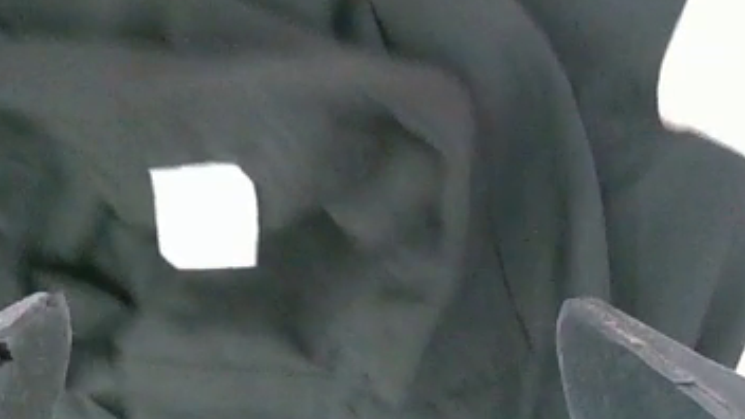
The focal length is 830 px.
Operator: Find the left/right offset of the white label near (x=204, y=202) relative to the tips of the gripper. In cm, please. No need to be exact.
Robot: Left 4 cm.
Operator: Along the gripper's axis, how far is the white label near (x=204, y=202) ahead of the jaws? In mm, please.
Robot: Approx. 100 mm.
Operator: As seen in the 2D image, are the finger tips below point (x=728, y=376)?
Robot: No.
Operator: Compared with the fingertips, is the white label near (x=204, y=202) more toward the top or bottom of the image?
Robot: Top.
